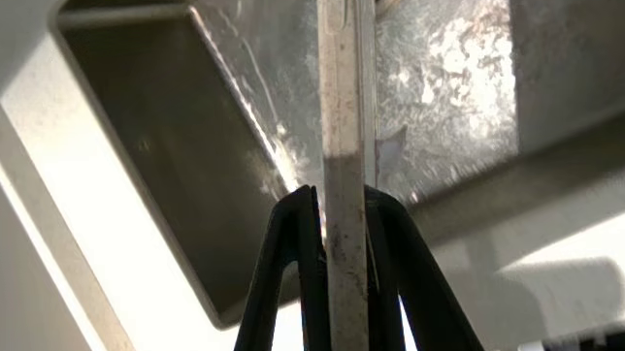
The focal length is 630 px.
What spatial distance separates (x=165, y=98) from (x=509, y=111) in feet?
1.384

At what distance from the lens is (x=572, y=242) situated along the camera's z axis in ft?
1.517

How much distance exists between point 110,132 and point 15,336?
28.4 cm

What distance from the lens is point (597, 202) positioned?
0.450 m

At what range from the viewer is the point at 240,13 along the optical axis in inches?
34.62

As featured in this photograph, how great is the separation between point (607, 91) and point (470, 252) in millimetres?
224

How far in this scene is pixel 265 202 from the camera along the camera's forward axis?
0.840 m

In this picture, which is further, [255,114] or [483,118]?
[255,114]

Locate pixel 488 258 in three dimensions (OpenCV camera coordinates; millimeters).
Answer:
(139, 67, 504)

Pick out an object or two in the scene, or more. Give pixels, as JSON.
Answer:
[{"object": "board", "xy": [341, 72]}]

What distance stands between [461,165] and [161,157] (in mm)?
358

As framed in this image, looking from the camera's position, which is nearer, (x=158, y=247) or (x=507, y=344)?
(x=507, y=344)

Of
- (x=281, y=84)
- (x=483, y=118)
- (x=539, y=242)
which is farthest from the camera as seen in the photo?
(x=281, y=84)

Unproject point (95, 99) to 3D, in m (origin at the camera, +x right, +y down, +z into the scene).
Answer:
(-0.258, -0.090, 0.736)

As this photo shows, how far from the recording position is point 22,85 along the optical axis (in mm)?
818

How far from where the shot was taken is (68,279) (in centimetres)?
78.6

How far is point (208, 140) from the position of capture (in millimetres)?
832

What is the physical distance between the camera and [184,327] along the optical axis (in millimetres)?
713
